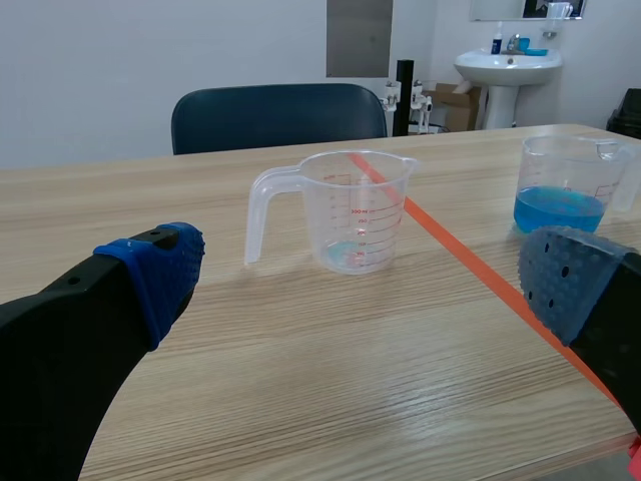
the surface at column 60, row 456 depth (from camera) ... 7 cm
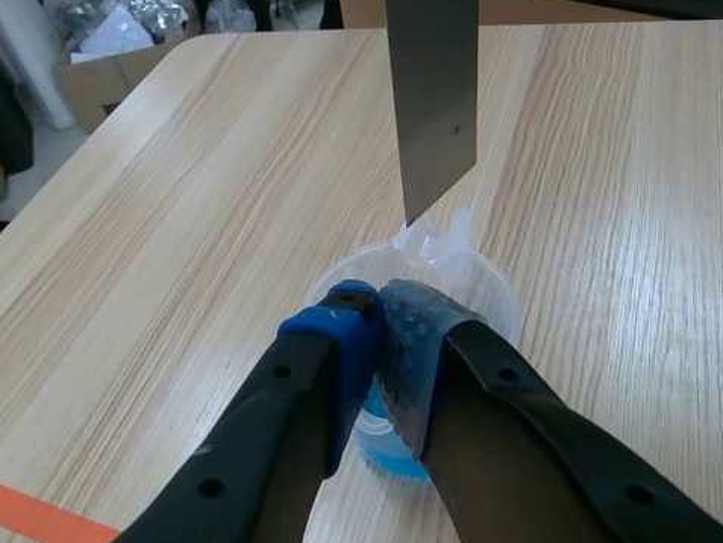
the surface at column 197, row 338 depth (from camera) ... 38 cm
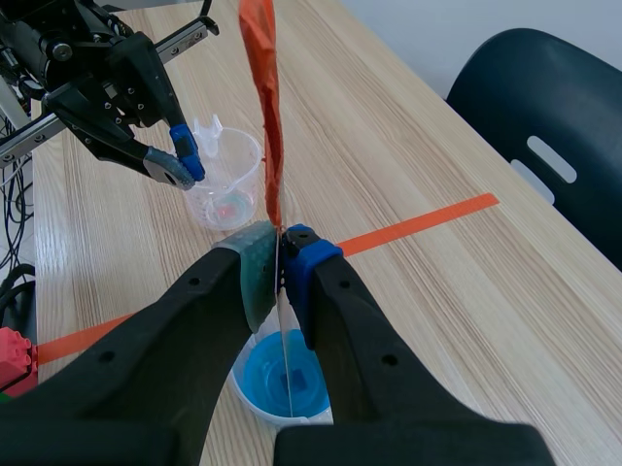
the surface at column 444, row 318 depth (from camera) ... 39 cm
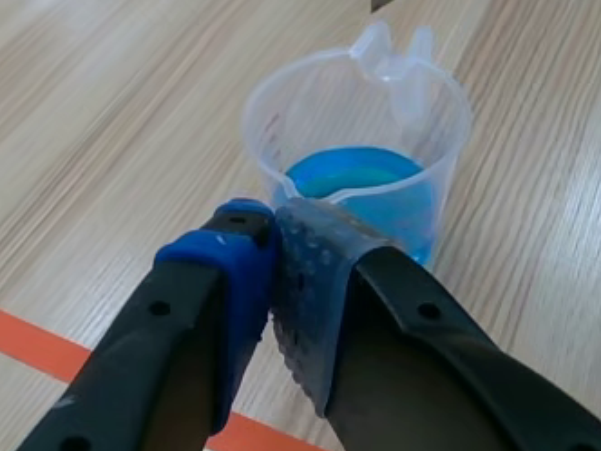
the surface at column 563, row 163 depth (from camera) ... 40 cm
